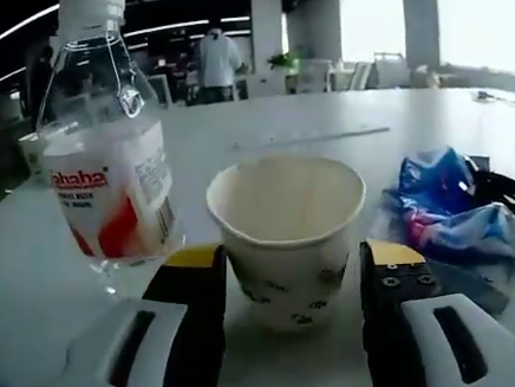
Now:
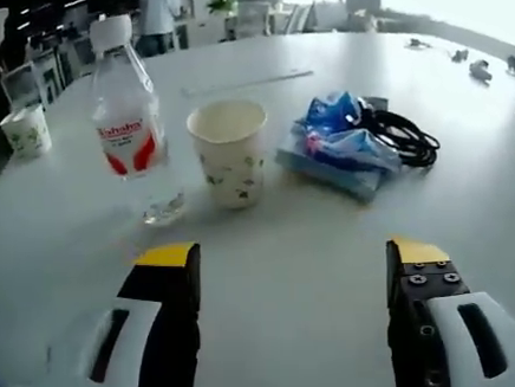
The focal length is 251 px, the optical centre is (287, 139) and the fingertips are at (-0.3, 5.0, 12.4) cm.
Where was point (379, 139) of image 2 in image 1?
[513, 217]
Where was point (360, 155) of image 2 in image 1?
[486, 243]
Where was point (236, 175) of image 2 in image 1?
[298, 297]
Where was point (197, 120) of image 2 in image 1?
[232, 189]
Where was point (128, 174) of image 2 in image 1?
[98, 259]
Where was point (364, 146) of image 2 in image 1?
[492, 229]
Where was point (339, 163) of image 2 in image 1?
[455, 256]
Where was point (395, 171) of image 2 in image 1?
out of view
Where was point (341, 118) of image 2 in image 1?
[446, 186]
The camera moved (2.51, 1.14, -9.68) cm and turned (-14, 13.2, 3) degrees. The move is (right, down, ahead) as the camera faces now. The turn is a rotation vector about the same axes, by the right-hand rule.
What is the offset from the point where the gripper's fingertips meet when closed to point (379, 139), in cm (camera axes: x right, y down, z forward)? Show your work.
In image 1: (513, 217)
Lens distortion: too large to triangulate
Depth ≈ 27.6 cm
Right of the camera ≈ 10.7 cm
Down from the camera ≈ 0.1 cm
From the fingertips = (right, down, depth) − fingertips = (10.7, 0.1, 27.6) − (-0.3, 5.0, 12.4) = (11.0, -4.9, 15.2) cm
Between the fingers? no
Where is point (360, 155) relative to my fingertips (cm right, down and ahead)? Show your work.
In image 1: (486, 243)
Lens distortion: too large to triangulate
Depth ≈ 24.6 cm
Right of the camera ≈ 7.4 cm
Down from the camera ≈ 1.7 cm
From the fingertips = (right, down, depth) − fingertips = (7.4, 1.7, 24.6) − (-0.3, 5.0, 12.4) = (7.7, -3.3, 12.2) cm
Between the fingers? no
